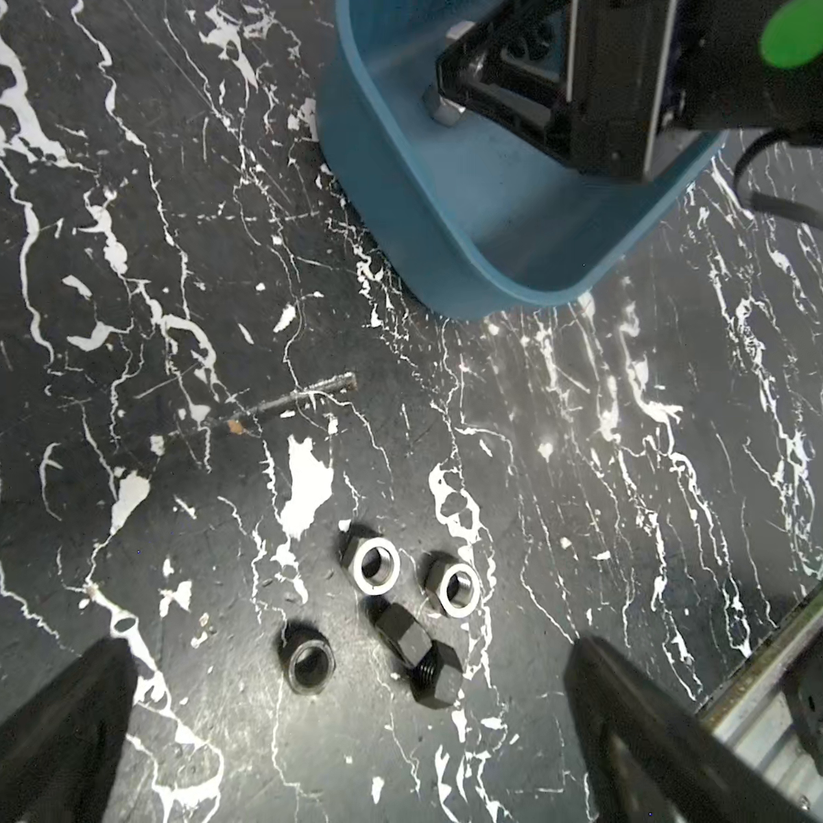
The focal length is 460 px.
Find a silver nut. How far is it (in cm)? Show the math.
Location: (452, 587)
Endpoints: (428, 574), (478, 600)
Apparent span = sqrt((478 - 428)**2 + (600 - 574)**2) = 56 px
Actual span ~ 2.8 cm
Depth = focal length * actual span / apparent span = 460 * 2.8 / 56 = 23.0 cm
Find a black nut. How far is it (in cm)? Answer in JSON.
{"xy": [402, 632], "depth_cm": 19.8}
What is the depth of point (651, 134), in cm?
16.9
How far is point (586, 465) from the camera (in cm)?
27.9
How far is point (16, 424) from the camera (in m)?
0.172
